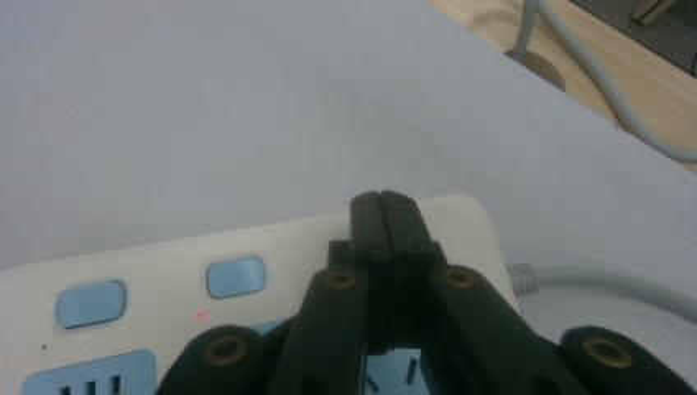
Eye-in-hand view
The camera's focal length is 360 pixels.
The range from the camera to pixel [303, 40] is 185 millimeters.
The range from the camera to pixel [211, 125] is 163 millimeters.
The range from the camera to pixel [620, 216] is 181 millimeters.
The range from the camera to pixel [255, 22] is 184 millimeters.
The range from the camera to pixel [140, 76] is 165 millimeters.
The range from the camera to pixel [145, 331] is 107 millimeters.
